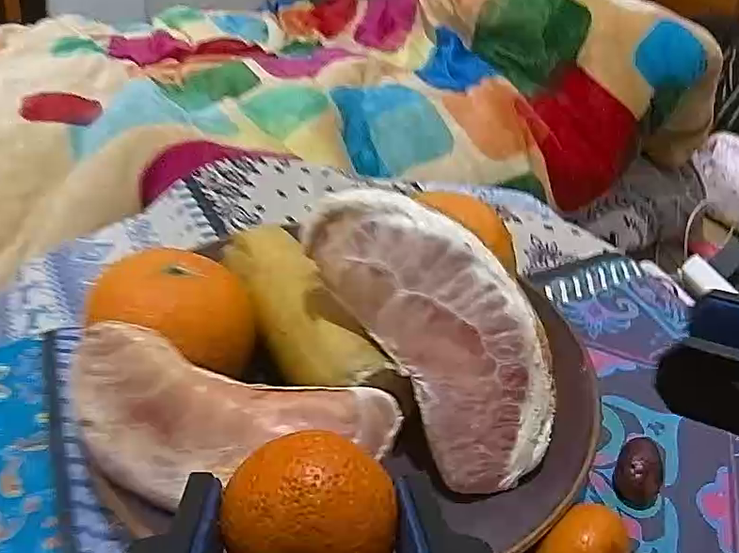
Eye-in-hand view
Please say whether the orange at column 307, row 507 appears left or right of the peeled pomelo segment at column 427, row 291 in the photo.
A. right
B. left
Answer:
B. left
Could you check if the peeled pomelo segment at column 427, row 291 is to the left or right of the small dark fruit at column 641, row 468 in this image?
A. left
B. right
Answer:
A. left
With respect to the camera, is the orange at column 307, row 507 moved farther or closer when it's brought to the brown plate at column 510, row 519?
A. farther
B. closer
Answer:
A. farther
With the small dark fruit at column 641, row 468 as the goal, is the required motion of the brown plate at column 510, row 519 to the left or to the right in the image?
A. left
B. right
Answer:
B. right
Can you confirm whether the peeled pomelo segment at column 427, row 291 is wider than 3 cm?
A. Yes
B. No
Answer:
A. Yes
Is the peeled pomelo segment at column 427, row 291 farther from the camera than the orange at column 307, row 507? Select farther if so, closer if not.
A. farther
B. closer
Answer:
A. farther
